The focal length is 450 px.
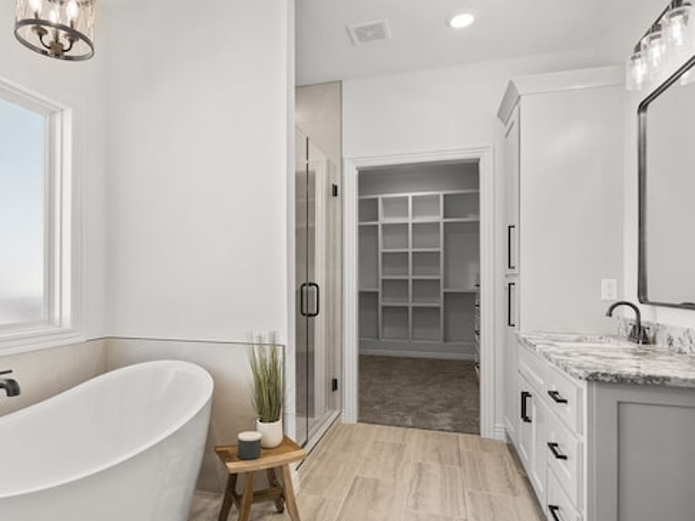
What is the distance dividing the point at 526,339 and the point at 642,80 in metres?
1.40

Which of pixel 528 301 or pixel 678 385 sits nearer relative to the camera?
pixel 678 385

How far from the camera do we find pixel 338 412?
3.63 meters

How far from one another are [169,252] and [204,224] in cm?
28

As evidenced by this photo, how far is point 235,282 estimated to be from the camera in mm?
2440

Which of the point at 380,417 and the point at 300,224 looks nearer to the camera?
the point at 300,224

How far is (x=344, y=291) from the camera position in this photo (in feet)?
12.0

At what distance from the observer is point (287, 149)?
2397 mm

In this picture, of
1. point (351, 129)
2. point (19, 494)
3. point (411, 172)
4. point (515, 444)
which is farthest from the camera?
point (411, 172)

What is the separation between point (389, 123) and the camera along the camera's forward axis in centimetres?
366

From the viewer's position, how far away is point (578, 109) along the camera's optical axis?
283 cm

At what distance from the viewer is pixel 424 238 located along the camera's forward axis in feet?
21.6

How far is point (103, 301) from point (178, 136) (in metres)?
1.09

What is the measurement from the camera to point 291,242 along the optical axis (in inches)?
95.7

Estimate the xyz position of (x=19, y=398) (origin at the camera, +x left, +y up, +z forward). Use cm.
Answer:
(162, -68, 208)

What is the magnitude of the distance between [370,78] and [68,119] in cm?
225

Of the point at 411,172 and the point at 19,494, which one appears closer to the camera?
the point at 19,494

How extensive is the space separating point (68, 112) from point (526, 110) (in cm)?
270

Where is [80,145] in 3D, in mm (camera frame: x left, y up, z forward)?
(1542, 667, 2508)

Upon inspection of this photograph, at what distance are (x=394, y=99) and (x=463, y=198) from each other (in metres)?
3.11

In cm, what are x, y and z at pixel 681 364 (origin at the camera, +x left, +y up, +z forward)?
(-129, -41, 187)

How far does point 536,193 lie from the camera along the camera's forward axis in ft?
9.45

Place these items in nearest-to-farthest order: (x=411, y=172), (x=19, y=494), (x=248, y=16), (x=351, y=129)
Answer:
(x=19, y=494) → (x=248, y=16) → (x=351, y=129) → (x=411, y=172)
